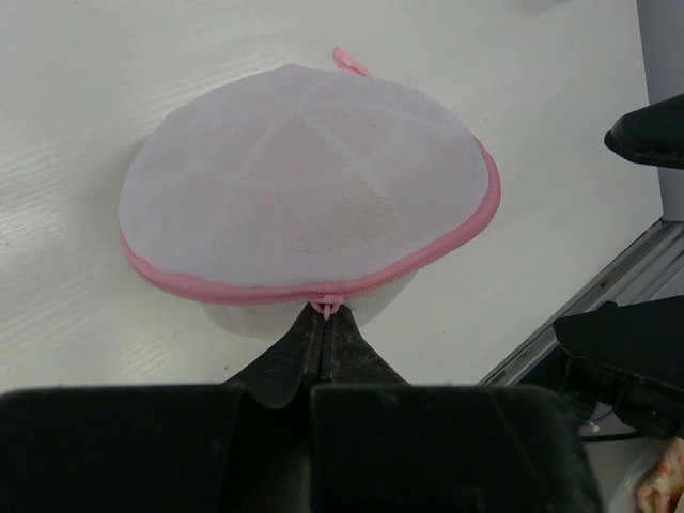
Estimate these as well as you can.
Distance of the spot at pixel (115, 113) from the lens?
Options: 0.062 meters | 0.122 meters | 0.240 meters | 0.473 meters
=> 0.240 meters
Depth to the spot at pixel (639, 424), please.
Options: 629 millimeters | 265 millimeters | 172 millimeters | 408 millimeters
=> 408 millimeters
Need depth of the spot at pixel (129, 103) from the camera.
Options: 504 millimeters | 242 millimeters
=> 242 millimeters
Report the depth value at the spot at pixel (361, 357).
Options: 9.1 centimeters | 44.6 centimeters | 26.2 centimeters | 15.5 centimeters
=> 9.1 centimeters
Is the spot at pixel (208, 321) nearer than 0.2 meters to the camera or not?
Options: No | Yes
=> No
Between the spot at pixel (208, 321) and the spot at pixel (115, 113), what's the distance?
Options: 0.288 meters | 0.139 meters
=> 0.139 meters
